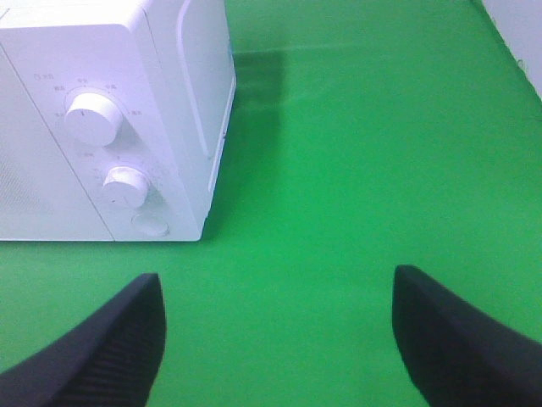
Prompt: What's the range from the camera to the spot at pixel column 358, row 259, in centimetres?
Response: Roughly 42.6 centimetres.

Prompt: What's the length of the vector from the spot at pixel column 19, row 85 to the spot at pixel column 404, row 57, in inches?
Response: It's about 21.8 inches.

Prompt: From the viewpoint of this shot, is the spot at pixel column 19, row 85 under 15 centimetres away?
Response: no

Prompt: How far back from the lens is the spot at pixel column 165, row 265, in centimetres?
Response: The depth is 42.7 centimetres.

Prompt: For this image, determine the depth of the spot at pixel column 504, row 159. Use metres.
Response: Depth: 0.517 metres.

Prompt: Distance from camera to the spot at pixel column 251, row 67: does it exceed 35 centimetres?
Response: yes

